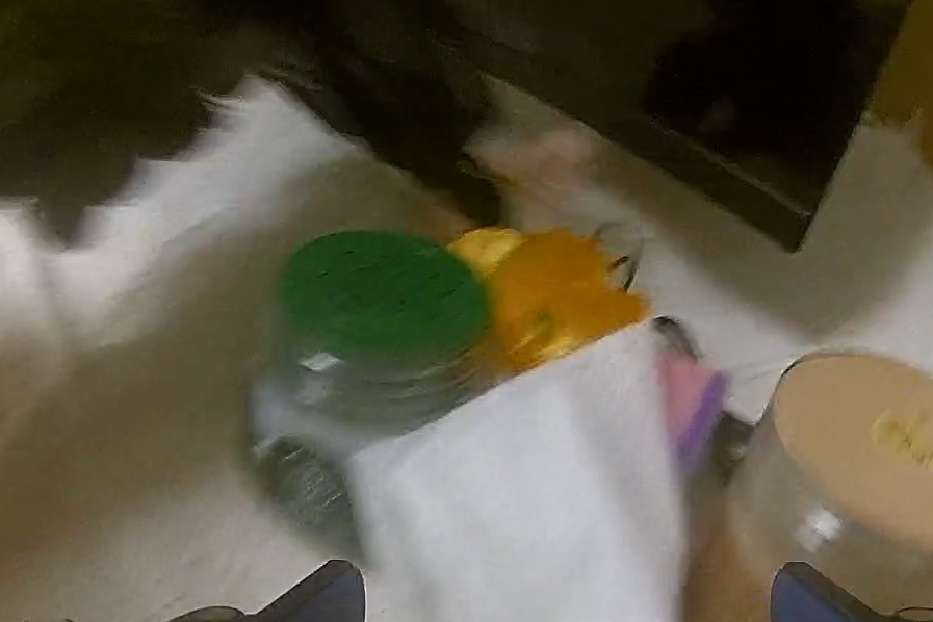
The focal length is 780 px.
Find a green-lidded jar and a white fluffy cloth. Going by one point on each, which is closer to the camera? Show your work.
Green-lidded jar: pixel (378, 337), depth ≈ 20.2 cm
White fluffy cloth: pixel (2, 431), depth ≈ 22.5 cm
Depths: 20.2 < 22.5
Closer to the camera: green-lidded jar
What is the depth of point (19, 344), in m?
0.256
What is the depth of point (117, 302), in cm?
27.7
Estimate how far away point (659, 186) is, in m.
0.381
